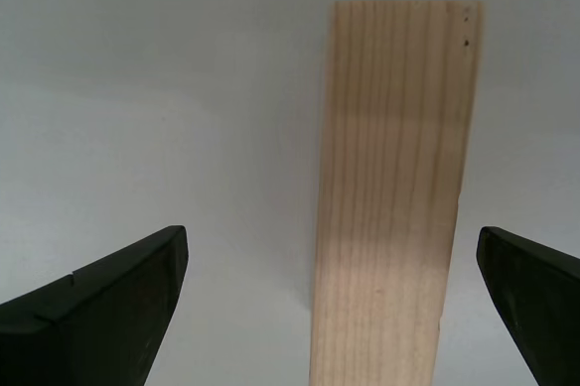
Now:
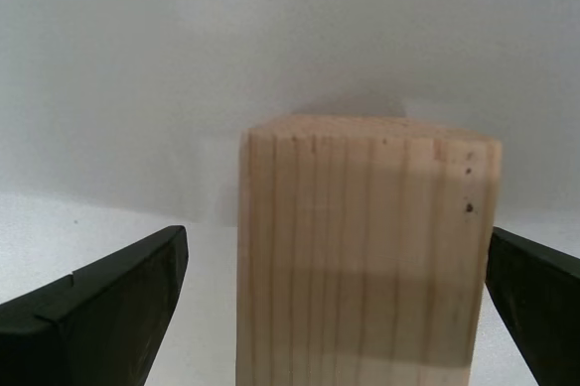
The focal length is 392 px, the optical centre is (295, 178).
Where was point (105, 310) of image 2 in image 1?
on the gripper
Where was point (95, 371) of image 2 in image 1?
on the gripper
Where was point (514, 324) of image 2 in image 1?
on the gripper
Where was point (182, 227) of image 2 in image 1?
on the gripper
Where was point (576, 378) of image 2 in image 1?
on the gripper
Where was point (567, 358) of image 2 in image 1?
on the gripper
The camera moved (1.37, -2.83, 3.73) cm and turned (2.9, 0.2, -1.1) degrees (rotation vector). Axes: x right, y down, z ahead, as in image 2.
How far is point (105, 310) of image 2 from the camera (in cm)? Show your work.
Same point in image 1: it moves with the camera, so can't triangulate
Depth by eye ≈ 6.1 cm
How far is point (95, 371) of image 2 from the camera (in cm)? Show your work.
Same point in image 1: it moves with the camera, so can't triangulate
Depth by eye ≈ 6.0 cm
